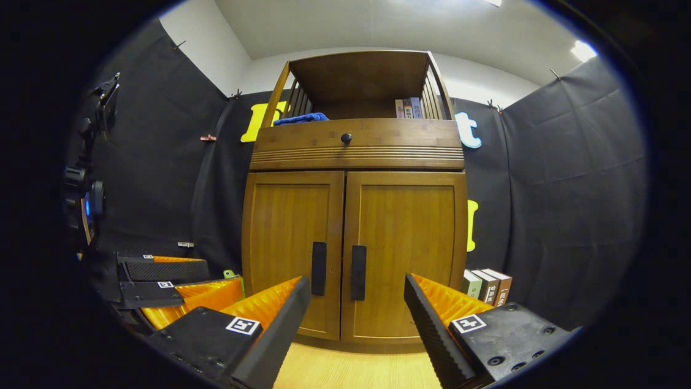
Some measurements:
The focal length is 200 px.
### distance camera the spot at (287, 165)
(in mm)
~475 mm

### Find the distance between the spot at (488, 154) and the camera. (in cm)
~89.7 cm

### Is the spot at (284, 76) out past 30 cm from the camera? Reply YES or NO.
YES

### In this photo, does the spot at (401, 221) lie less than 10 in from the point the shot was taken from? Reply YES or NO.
NO

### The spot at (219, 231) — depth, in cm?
~88.8 cm

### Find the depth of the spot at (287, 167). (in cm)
~47.4 cm

